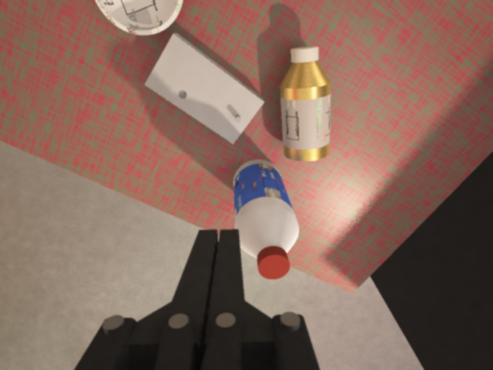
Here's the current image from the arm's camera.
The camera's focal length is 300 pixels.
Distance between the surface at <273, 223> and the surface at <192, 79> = 19 cm
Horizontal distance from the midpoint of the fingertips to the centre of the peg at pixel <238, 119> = 2 cm
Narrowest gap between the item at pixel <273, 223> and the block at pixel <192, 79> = 4 cm
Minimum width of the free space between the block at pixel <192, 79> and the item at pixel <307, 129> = 2 cm
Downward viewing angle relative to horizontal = 63°
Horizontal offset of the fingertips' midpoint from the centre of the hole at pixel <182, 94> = 5 cm
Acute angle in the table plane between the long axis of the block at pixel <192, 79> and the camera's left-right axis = 36°
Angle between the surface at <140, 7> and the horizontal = 0°
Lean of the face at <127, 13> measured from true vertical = 48°
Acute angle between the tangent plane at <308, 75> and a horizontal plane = 34°
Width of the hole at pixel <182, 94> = 1 cm
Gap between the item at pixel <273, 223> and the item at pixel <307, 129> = 3 cm
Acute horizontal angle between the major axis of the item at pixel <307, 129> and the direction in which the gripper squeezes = 84°
